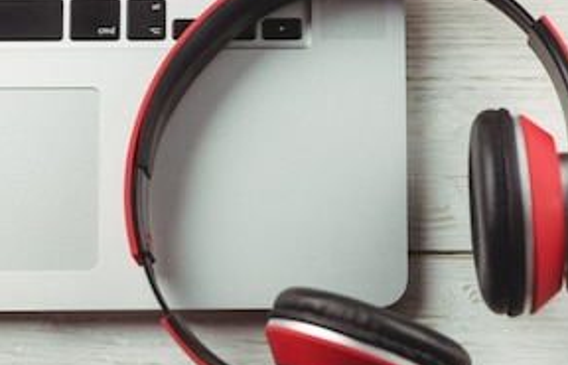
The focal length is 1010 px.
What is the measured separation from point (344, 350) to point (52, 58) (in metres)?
0.23

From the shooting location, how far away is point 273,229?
0.54 meters

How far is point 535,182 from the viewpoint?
452mm

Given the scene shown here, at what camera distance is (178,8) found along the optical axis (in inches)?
21.3

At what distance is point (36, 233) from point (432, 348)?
221 mm

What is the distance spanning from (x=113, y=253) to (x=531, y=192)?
225 millimetres

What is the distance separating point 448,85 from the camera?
0.58m

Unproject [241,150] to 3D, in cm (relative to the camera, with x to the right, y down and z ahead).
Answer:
(-2, -2, 54)

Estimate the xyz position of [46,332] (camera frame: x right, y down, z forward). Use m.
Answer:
(-0.13, 0.08, 0.58)

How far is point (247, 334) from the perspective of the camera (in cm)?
57

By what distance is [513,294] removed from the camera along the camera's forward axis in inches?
18.9

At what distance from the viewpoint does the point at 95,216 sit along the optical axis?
0.54 m

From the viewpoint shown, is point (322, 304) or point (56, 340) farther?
point (56, 340)

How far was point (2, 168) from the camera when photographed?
0.55 metres

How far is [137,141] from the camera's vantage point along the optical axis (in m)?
0.49

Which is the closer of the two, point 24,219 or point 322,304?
point 322,304

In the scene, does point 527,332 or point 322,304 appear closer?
point 322,304

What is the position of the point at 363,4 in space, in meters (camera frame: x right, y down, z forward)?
(0.04, -0.10, 0.54)

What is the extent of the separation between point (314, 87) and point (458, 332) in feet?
0.53

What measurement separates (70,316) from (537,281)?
27 cm

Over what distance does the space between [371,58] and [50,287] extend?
0.21m
